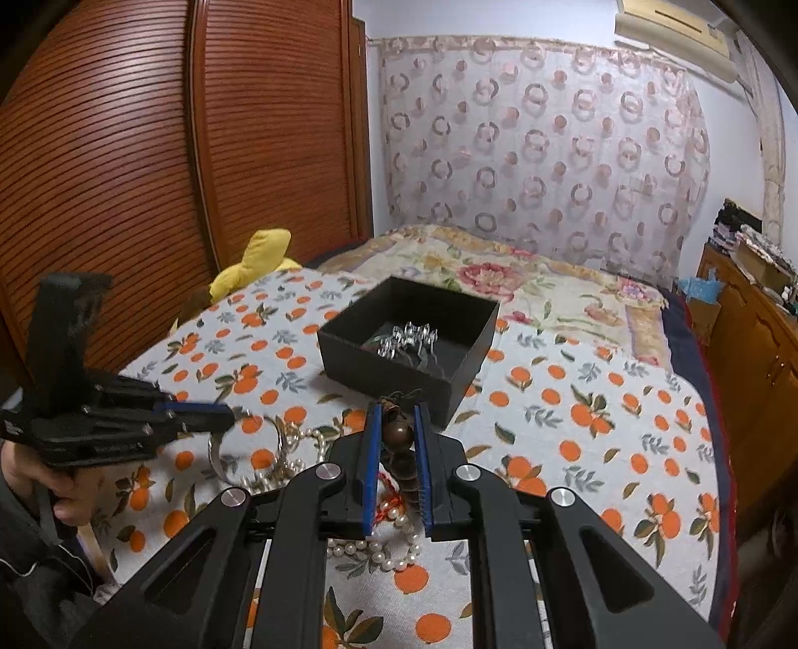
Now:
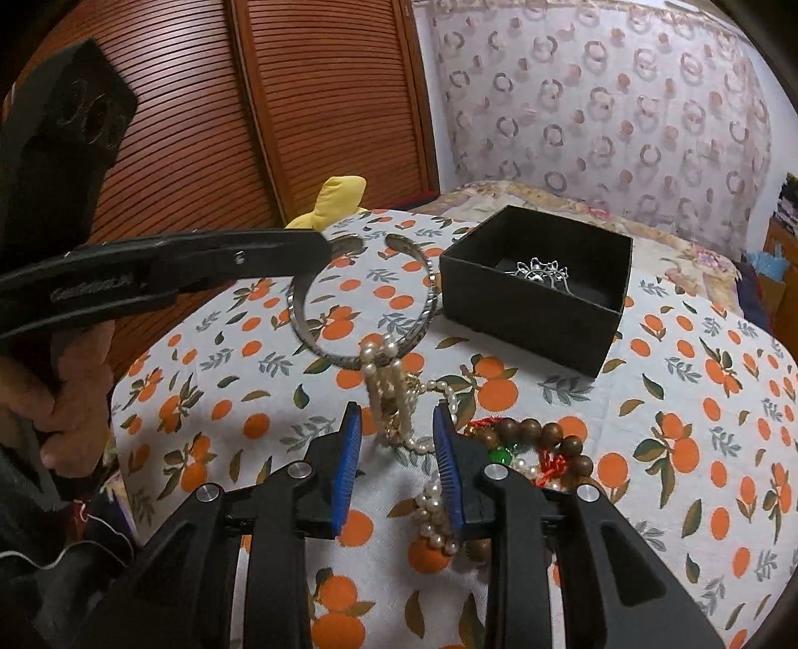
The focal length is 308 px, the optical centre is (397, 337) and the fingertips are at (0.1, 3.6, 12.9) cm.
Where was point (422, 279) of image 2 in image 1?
[316, 342]
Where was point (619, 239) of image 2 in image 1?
[485, 304]
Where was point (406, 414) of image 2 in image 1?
[285, 455]
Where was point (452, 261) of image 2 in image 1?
[325, 337]
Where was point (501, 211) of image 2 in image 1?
[384, 282]
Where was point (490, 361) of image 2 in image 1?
[357, 413]
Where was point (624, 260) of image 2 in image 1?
[483, 325]
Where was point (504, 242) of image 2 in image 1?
[389, 307]
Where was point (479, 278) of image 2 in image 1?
[344, 351]
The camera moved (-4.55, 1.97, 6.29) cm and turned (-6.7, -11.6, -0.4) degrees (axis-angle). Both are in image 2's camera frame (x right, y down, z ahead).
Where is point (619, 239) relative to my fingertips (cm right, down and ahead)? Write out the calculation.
Same point in image 1: (485, 304)
Lens distortion: too large to triangulate
Estimated depth ≈ 20.7 cm
Right of the camera ≈ 19.4 cm
Down from the camera ≈ -8.5 cm
From the fingertips = (right, down, depth) − fingertips = (19.4, -8.5, 20.7) − (0.1, 3.6, 12.9) = (19.3, -12.1, 7.8) cm
Between the fingers? no
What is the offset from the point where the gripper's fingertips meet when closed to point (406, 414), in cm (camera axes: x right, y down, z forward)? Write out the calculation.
Same point in image 1: (285, 455)
Lens distortion: too large to triangulate
Estimated depth ≈ 13.7 cm
Right of the camera = (x − centre x) × depth ÷ focal length = (406 − 397) × 13.7 ÷ 308 = 0.4 cm
Down from the camera = (y − centre y) × depth ÷ focal length = (414 − 337) × 13.7 ÷ 308 = 3.4 cm
From the fingertips = (right, down, depth) − fingertips = (0.4, 3.4, 13.7) − (0.1, 3.6, 12.9) = (0.3, -0.2, 0.8) cm
Between the fingers? maybe
